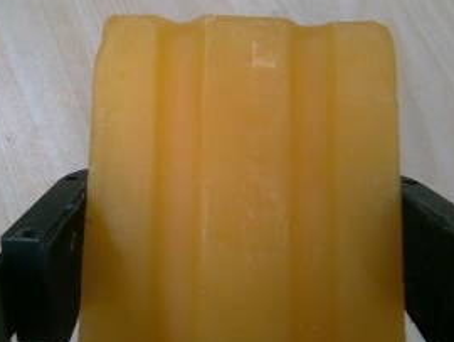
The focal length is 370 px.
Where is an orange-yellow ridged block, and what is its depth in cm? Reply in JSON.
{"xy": [246, 194], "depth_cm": 7.6}
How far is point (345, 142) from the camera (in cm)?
7.8
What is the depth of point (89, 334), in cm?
7.6
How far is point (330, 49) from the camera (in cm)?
8.1
